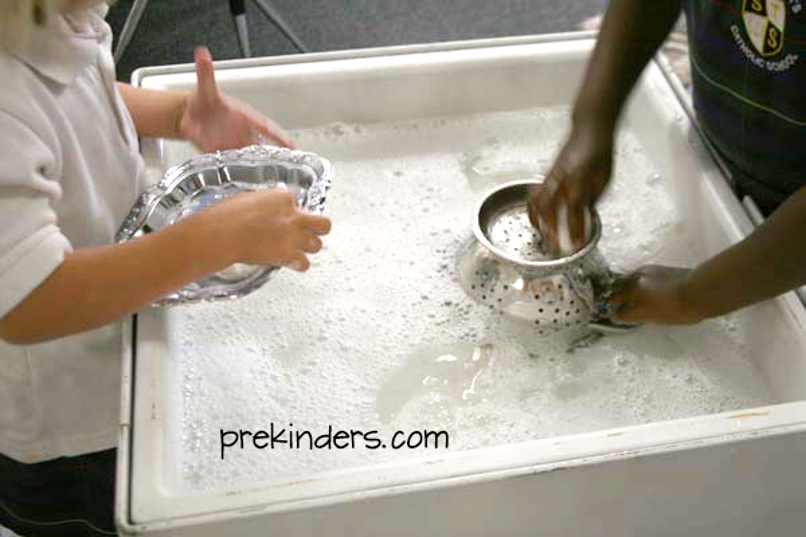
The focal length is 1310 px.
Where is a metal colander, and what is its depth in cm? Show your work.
Pixel: (532, 270)
Opposite edges: (473, 223), (622, 330)
Apparent size = √((622 − 473)² + (330 − 223)²) = 183 px
Real size ≈ 19.0 cm
Distance = focal length × real size ÷ apparent size = 1310 × 19.0 ÷ 183 = 136.0 cm
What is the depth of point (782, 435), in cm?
114.2
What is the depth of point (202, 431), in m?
1.239
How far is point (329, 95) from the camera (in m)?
1.555
